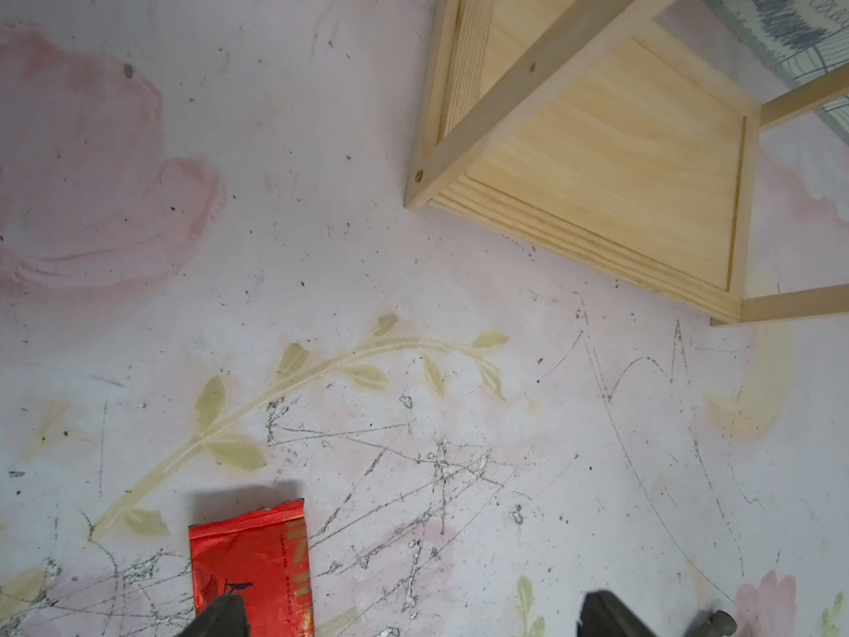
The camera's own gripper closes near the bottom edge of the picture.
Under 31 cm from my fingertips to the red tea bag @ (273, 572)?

Yes.

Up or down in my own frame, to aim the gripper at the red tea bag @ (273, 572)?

Down.

